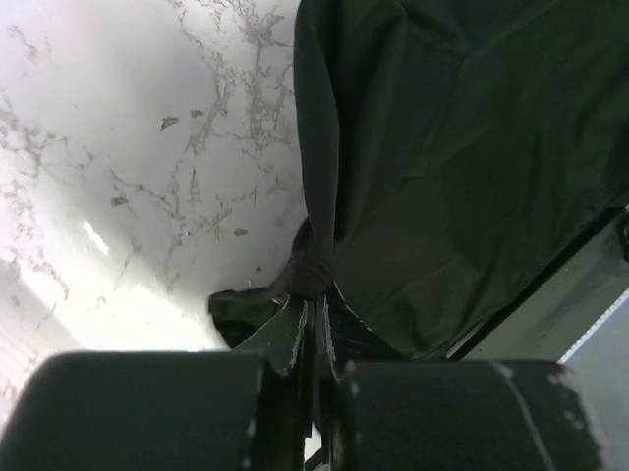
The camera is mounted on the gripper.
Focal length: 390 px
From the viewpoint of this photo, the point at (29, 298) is 10 inches away.
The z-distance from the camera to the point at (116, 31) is 9 inches.
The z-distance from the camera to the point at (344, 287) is 12 inches.
